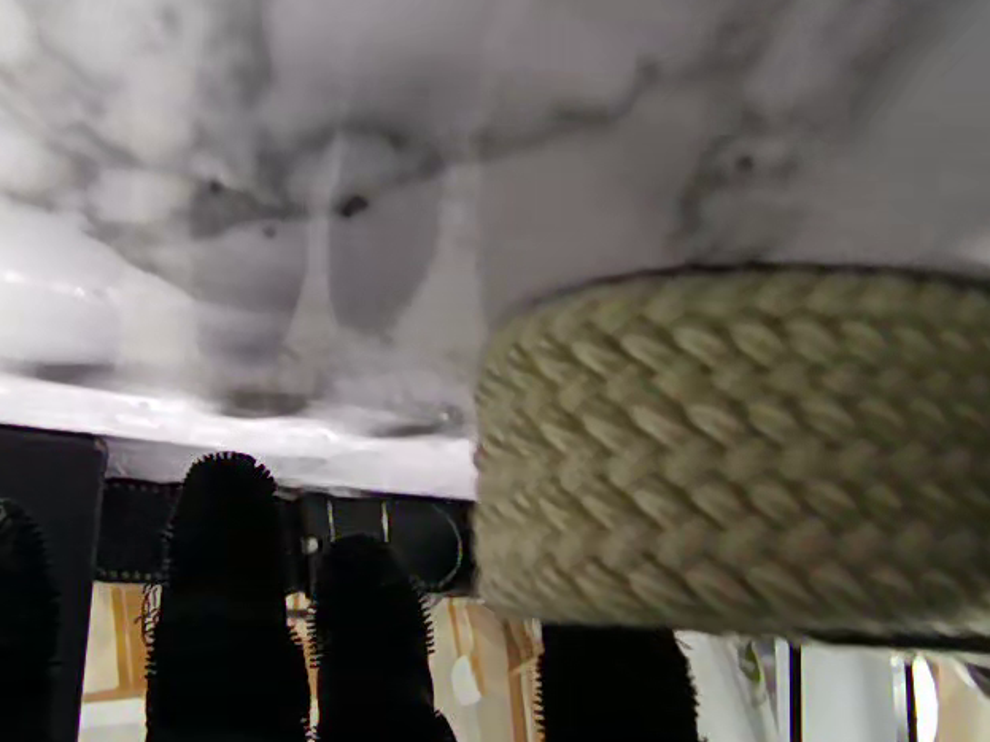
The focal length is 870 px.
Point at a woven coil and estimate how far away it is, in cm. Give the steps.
Location: (781, 439)
Edges: (787, 634), (797, 269)
Span in pixels = √((797 − 787)² + (634 − 269)²) = 365 px
Real span ≈ 3.1 cm
Distance = focal length × real span ÷ span in pixels = 870 × 3.1 ÷ 365 = 7.4 cm
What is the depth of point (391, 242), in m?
0.078
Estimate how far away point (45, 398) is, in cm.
14.9
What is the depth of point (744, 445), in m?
0.072
